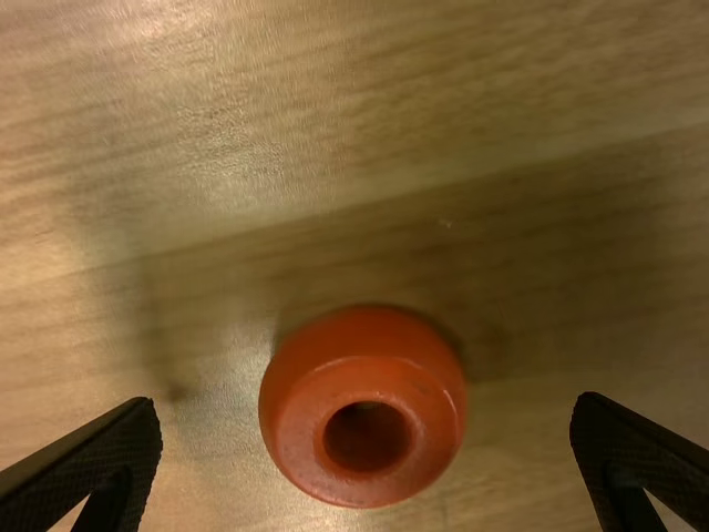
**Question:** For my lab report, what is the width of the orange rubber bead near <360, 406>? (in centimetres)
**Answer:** 4.2

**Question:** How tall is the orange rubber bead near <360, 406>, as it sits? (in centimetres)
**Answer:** 1.9

